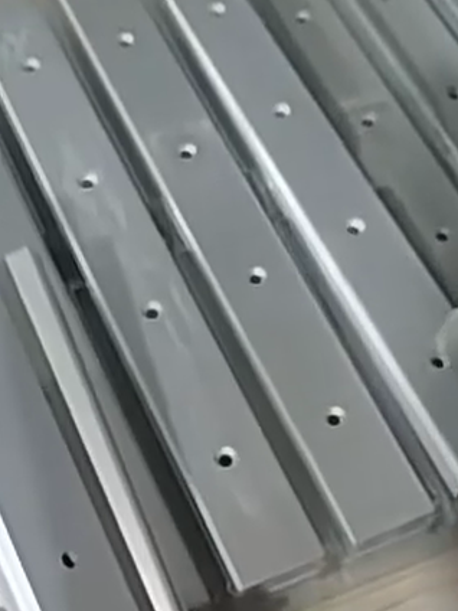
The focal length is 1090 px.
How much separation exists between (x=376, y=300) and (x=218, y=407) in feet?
0.21

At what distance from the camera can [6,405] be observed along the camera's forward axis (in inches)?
10.65

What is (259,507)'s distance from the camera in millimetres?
334

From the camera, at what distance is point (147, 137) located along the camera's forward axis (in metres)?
0.41

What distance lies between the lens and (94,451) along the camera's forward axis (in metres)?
0.29

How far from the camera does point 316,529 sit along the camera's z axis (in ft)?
1.09

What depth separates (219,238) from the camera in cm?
38.7

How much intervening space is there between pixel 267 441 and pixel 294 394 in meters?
0.02

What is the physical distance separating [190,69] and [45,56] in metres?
0.06

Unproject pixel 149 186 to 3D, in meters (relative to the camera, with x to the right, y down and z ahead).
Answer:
(-0.029, -0.041, 0.398)

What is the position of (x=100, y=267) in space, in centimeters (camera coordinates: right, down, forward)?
(-4.4, -1.2, 37.7)

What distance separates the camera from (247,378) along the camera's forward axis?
1.179 feet

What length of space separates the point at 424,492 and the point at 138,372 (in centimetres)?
10.0

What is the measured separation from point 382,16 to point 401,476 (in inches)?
8.31

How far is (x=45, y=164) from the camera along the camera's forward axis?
1.308 feet

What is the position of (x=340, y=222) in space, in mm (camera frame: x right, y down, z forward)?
(39, -28, 387)

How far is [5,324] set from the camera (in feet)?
0.94

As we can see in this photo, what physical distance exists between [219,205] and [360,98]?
0.277ft
